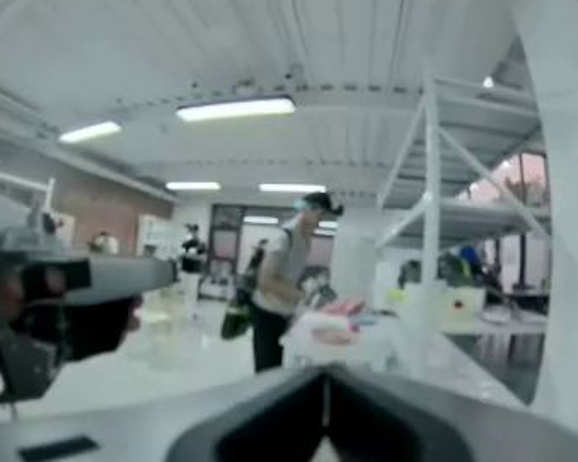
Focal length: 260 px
What depth would a depth sensor at the camera report for point x=335, y=171? In feet, please. Tell me briefly. Answer: Somewhere near 14.1 ft.
distance camera point x=295, y=62
In feet, please. Tell me briefly. Answer: It's about 6.8 ft away.
Tell which is farther away: point x=263, y=60 or point x=393, y=133. Tell me briefly. Answer: Point x=393, y=133.
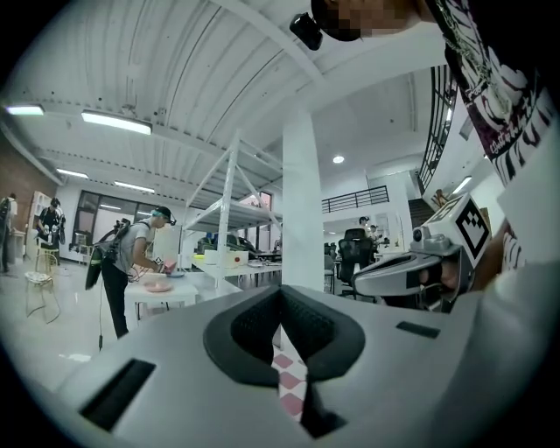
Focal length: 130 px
What depth would a depth sensor at the camera report for point x=310, y=241? In feet, please. Tell me briefly. Answer: Somewhere near 2.9 ft.
distance camera point x=219, y=110
In feet, please. Tell me briefly. Answer: It's about 4.6 ft away.
Tell which is farther away: point x=188, y=179 or point x=359, y=280. Tell me briefly. Answer: Point x=188, y=179.
